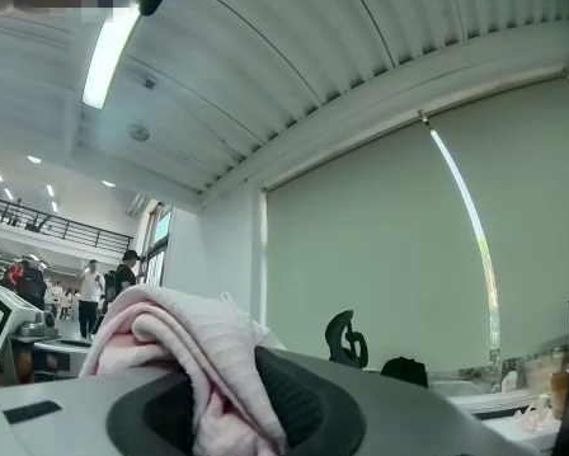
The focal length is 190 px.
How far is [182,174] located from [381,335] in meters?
2.875

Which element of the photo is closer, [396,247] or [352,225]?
[396,247]

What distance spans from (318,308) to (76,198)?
8425 mm

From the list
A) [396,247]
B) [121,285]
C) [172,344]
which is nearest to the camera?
[172,344]

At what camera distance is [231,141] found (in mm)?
2059

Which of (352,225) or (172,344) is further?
(352,225)

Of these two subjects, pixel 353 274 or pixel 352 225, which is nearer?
pixel 353 274

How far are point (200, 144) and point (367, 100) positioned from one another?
5.748 feet

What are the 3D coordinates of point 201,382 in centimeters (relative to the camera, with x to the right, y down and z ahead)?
(-3.5, 7.1, 6.5)

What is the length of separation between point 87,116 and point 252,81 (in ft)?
5.832

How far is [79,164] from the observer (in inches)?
59.93

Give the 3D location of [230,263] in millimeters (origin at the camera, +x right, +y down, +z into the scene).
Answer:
(-585, 389, 2020)

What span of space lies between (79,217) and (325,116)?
805.1 cm

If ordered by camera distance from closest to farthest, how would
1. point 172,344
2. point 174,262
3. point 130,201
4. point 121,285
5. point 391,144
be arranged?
1. point 172,344
2. point 391,144
3. point 121,285
4. point 174,262
5. point 130,201

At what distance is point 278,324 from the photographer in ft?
5.472

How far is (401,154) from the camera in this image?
1.508 metres

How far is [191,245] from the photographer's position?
2.747 m

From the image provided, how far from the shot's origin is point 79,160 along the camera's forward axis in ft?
4.951

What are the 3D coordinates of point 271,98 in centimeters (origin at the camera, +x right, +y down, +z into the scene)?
(-7.7, -120.5, 165.3)

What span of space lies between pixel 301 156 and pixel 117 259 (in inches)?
286.03

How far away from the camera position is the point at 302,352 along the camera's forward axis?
1.443m

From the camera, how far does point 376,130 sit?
1.623m

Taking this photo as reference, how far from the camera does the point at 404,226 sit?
53.36 inches
